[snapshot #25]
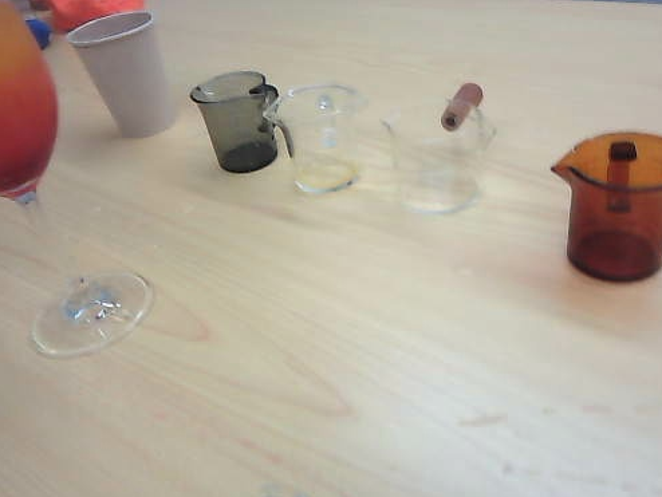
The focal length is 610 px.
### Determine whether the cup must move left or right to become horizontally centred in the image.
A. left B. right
B. right

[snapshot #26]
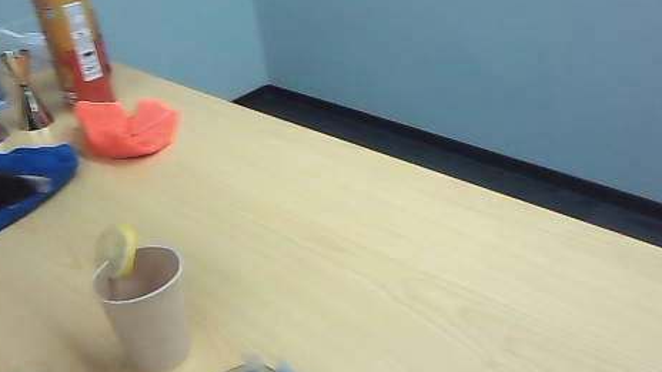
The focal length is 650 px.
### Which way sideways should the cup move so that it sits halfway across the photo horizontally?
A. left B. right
B. right

